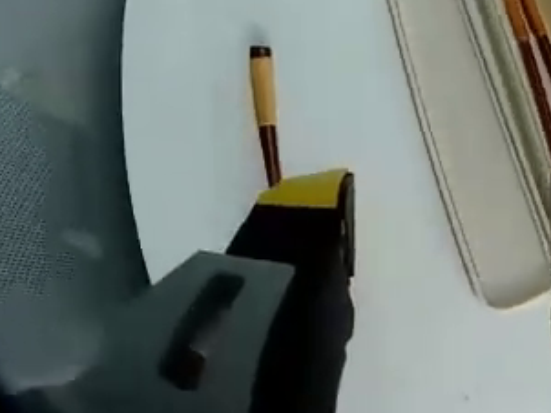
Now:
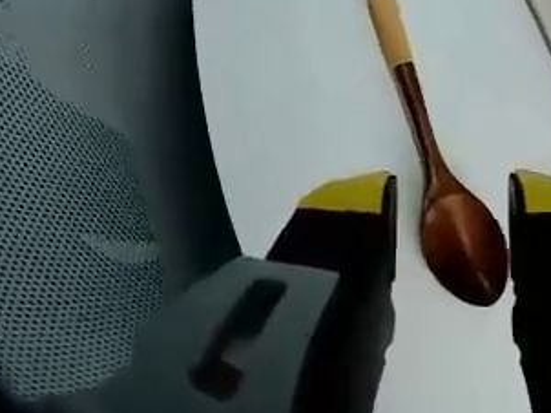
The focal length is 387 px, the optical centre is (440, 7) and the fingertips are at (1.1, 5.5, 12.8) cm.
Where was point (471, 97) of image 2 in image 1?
[326, 159]
